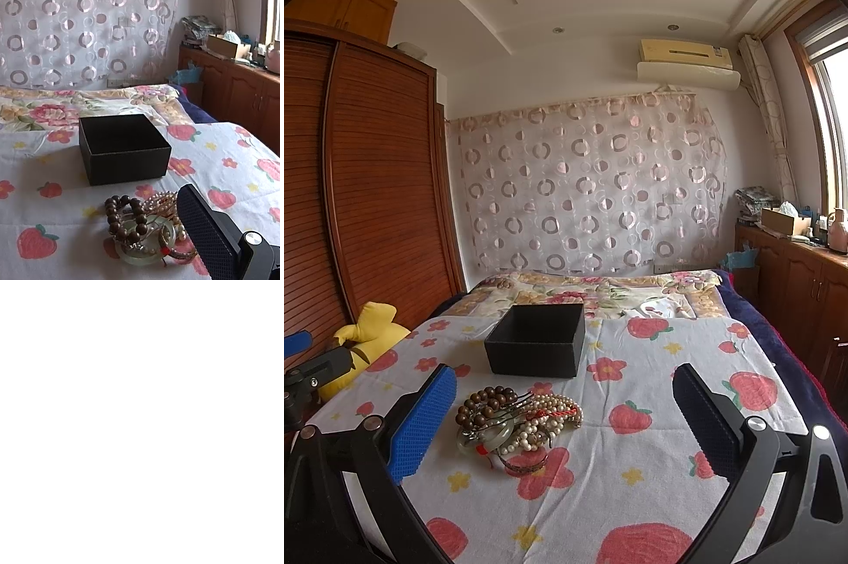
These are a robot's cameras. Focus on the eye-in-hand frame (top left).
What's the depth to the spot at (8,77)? 1.88m
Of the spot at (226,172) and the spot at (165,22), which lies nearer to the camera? the spot at (226,172)
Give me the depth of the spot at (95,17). 1.92m
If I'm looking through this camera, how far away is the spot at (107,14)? 1.94m
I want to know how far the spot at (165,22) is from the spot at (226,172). 2.08m
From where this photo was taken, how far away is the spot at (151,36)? 2.16m
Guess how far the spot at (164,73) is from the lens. 2.40m
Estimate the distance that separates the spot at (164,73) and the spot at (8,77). 1.53m
